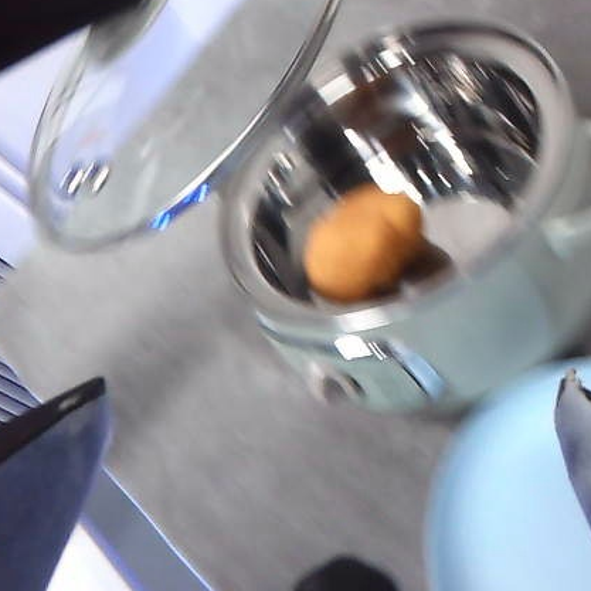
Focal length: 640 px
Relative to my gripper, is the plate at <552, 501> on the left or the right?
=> The plate at <552, 501>? right.
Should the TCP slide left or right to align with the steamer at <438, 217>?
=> Confirmed: right.
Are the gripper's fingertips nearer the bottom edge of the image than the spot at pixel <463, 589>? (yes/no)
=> No.
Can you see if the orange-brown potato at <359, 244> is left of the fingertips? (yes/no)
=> no
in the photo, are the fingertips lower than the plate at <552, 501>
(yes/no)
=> No.
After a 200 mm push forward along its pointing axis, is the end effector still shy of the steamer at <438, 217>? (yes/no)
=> yes
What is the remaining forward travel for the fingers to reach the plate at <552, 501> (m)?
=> That'd be 0.182 m.
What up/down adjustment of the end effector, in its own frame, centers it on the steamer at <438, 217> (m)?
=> For the arm to point straight at the steamer at <438, 217>, its up/down shift in gripper coordinates is 0.070 m down.
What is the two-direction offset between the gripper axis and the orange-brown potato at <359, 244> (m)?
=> Move 0.016 m to the right and 0.062 m down.
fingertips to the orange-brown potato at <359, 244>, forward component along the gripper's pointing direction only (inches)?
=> 11.0 in more.
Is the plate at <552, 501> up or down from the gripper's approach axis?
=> In the gripper's frame, the vertical direction toward the plate at <552, 501> is down.
